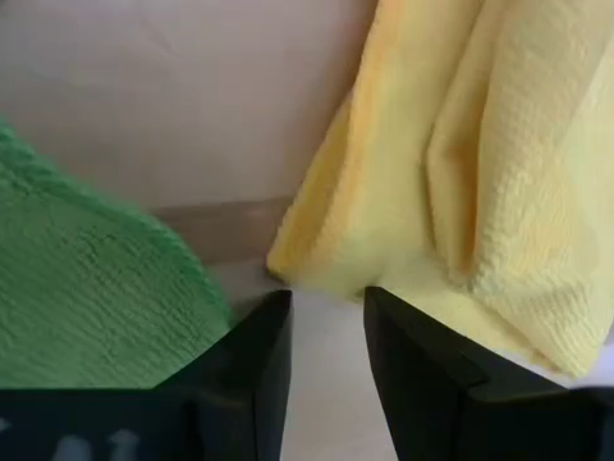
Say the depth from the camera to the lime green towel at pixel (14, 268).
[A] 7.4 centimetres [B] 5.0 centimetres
[A] 7.4 centimetres

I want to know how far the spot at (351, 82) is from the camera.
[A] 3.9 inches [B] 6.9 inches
[A] 3.9 inches

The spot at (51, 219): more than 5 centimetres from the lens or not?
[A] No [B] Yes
[B] Yes

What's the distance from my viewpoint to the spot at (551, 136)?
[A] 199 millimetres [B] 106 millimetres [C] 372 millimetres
[B] 106 millimetres

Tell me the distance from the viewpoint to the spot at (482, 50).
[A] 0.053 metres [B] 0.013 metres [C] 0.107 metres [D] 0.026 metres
[C] 0.107 metres

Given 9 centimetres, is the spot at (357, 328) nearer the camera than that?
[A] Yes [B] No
[B] No

